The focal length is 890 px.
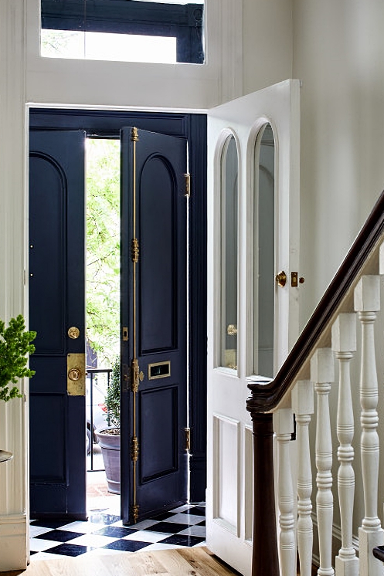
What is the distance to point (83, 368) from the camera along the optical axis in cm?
579

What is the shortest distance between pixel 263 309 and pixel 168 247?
1.59m

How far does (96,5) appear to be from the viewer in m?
4.68

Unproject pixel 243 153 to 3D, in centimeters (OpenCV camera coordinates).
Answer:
(26, -69, 448)

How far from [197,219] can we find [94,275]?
2.00 meters

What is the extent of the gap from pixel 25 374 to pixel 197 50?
198 cm

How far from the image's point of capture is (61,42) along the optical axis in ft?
15.3

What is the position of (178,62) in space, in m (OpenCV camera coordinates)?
(-0.08, -1.23, 4.79)

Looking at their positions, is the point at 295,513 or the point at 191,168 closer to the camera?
the point at 295,513

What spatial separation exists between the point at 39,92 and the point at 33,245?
4.44 ft

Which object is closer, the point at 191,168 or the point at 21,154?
the point at 21,154

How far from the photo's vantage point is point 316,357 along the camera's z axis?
8.59ft

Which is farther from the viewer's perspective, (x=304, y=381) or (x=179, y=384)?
(x=179, y=384)

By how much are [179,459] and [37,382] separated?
42.6 inches

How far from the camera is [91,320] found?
7853 mm

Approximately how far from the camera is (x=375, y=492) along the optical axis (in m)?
2.37

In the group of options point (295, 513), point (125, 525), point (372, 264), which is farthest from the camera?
point (125, 525)

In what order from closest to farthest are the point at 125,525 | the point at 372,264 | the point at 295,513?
the point at 372,264, the point at 295,513, the point at 125,525

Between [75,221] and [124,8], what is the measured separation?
61.1 inches

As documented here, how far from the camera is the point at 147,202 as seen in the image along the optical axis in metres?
5.76

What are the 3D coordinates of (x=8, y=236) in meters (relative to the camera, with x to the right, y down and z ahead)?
(-0.94, -0.26, 4.57)

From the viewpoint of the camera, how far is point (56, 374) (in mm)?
5800

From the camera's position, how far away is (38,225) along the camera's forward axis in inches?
225
